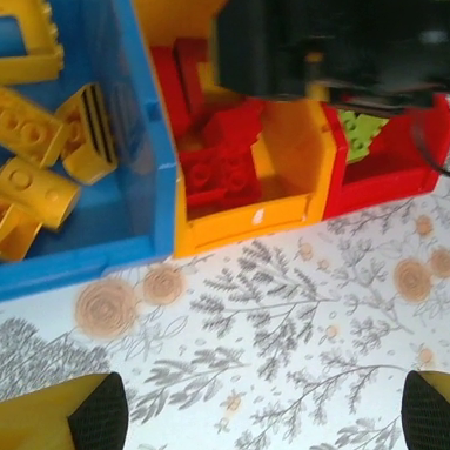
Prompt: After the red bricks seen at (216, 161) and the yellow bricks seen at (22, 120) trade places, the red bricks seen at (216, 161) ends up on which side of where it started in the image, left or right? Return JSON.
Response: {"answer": "left"}

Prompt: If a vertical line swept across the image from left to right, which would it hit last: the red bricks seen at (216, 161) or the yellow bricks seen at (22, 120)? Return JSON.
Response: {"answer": "the red bricks"}

